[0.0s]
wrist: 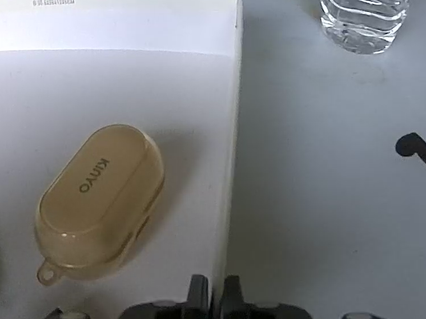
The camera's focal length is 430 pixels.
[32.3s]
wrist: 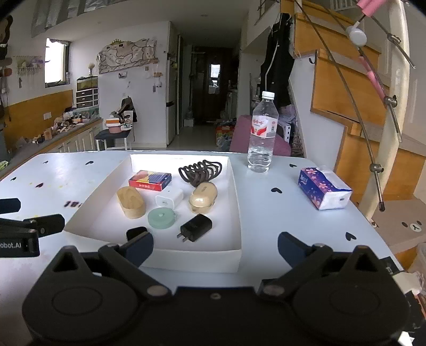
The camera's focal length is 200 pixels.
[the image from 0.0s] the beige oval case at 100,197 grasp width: 4.4 centimeters
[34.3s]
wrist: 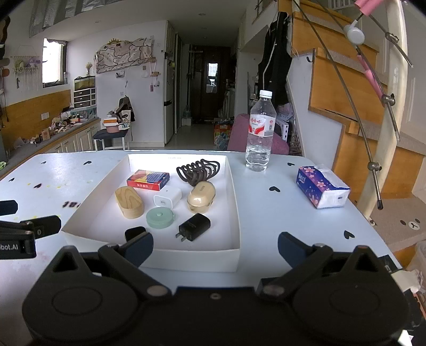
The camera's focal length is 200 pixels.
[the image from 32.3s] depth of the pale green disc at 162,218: 33.3 centimeters
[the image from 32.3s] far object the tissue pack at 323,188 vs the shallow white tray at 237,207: the tissue pack
